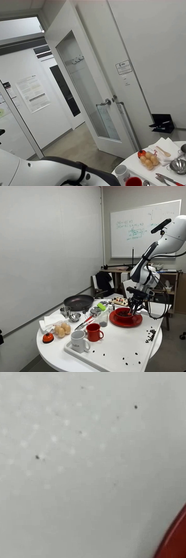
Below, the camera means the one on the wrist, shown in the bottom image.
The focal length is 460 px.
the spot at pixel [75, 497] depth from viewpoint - 10.0 in
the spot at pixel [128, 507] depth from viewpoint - 10.0 in
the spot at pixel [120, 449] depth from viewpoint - 10.2 in
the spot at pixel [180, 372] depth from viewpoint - 10.4 in
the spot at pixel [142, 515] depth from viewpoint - 10.0 in
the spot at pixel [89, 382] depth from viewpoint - 10.3 in
